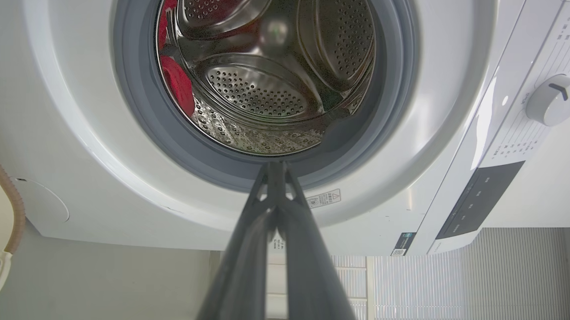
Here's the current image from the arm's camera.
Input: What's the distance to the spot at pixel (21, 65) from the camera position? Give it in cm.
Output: It's 25.8cm away.
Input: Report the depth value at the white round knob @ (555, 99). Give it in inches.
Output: 9.9in or so.
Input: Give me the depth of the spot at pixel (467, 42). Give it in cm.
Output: Estimated at 24.6cm.
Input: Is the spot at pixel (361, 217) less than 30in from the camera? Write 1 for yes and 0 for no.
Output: 1
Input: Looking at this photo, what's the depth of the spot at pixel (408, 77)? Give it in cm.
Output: Depth: 27.4cm.
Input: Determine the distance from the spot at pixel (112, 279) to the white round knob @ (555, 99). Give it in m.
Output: That's roughly 0.994m.
